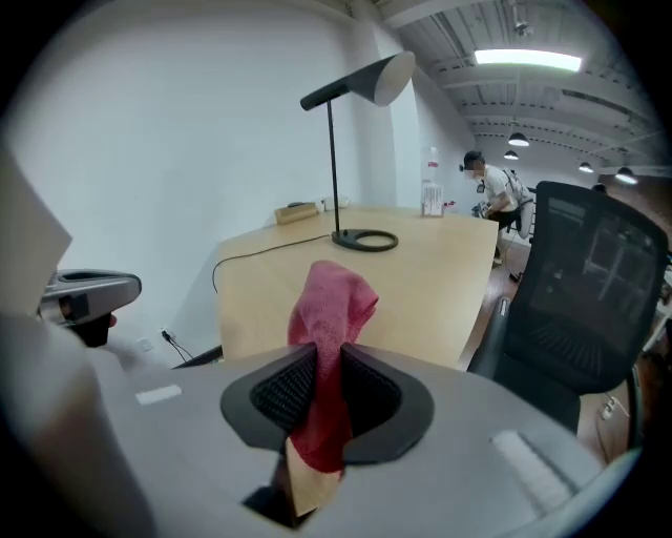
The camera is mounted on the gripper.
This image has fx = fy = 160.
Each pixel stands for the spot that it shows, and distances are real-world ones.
point (452, 187) / point (432, 312) distance - 3713 millimetres
point (243, 338) / point (191, 270) distance - 843 millimetres
point (321, 169) / point (264, 328) distance - 1108 millimetres
